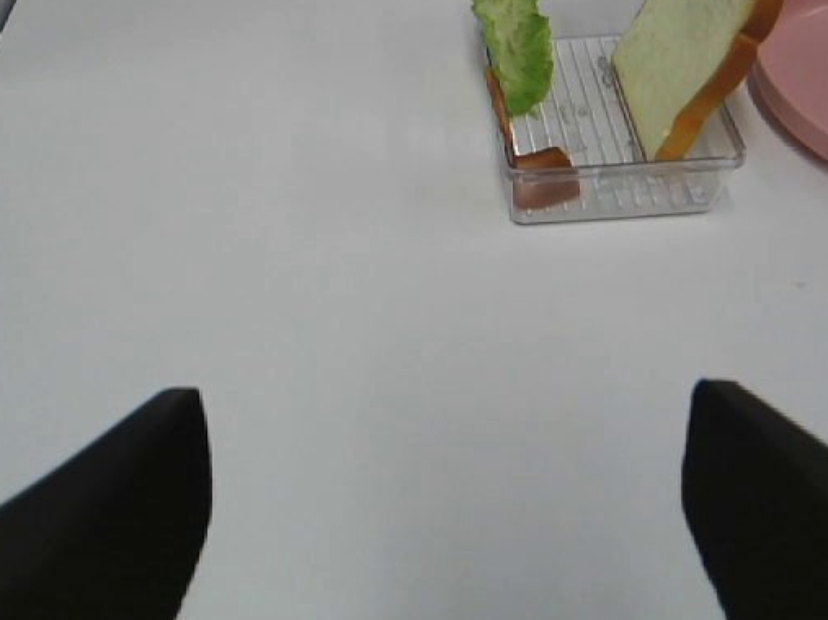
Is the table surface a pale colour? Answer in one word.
Yes

For alignment with the lettuce at [508, 22], how should the TCP move sideways and vertically in the tool frame?
Move 4.6 centimeters to the right and 1.4 centimeters up to align with the lettuce at [508, 22].

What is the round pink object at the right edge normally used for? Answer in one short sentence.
It looks like a plate or shallow dish, which is normally used for holding food.

How much more must the gripper move forward for its fingers to be level with the lettuce at [508, 22]?
Estimated 41.8 centimeters.

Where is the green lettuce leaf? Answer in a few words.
In the left side of the clear rack

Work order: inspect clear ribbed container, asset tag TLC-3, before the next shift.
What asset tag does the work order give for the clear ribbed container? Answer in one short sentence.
The asset tag given is TLC-3.

